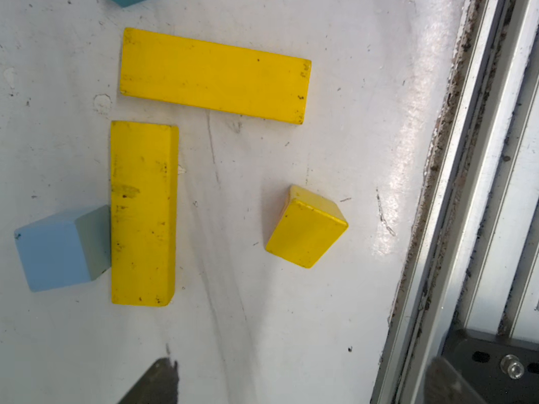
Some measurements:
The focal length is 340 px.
(1) The distance from the gripper fingertips to the light-blue cube at pixel (62, 250) is what?
Solution: roughly 4.9 inches
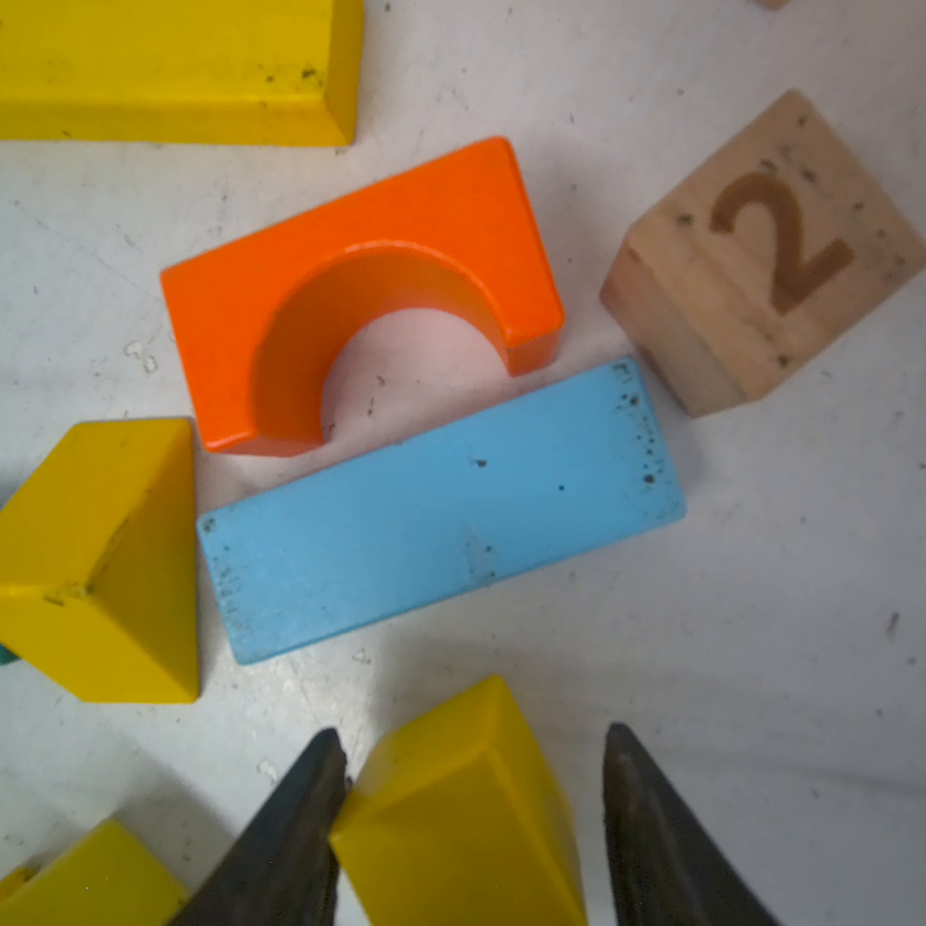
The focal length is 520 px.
(2) The distance from the gripper fingertips to the orange arch at pixel (365, 299) is what?
Solution: roughly 3.2 inches
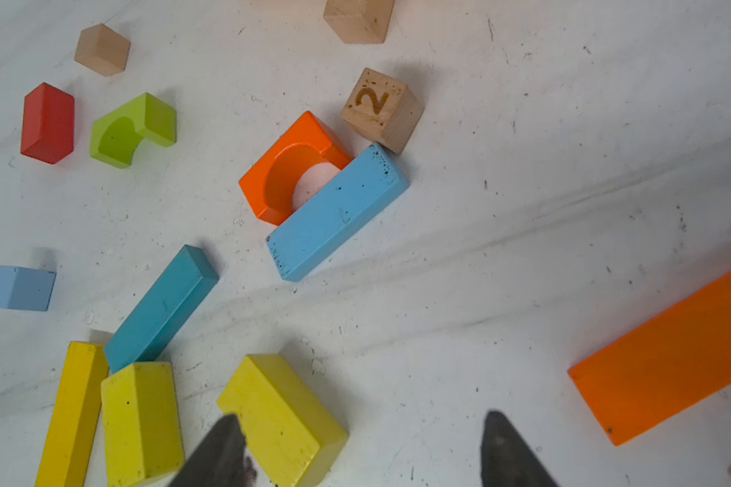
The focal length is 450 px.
(3) The distance from the gripper fingertips to the light-blue bar at pixel (337, 212) is what?
Solution: roughly 6.3 inches
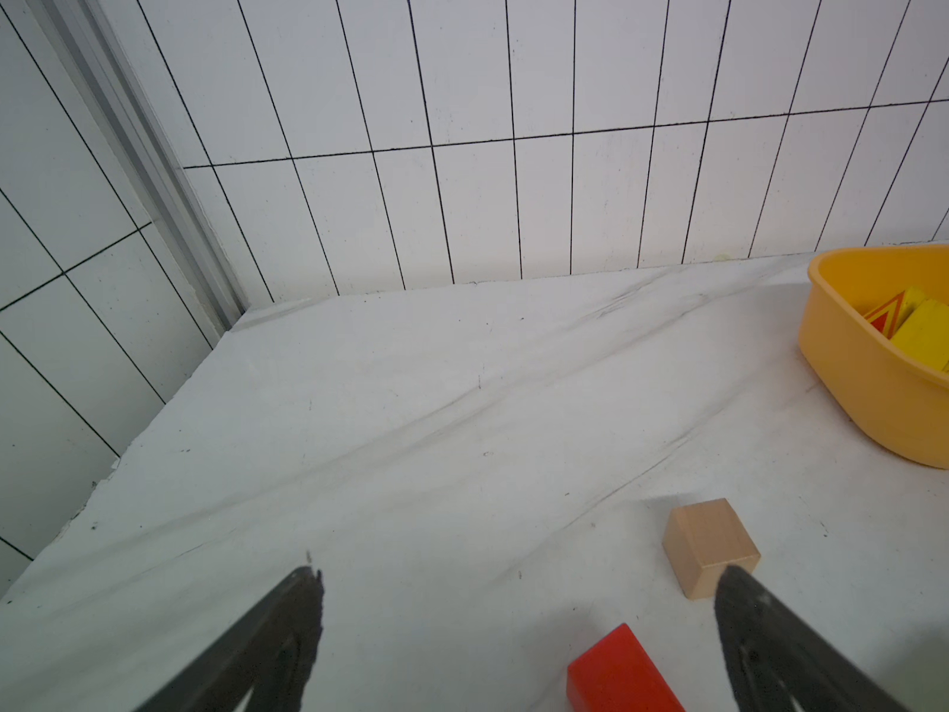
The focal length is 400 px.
(4) The distance from the gripper fingertips to the plain wooden cube at pixel (711, 547) is what?
Solution: roughly 5.0 inches
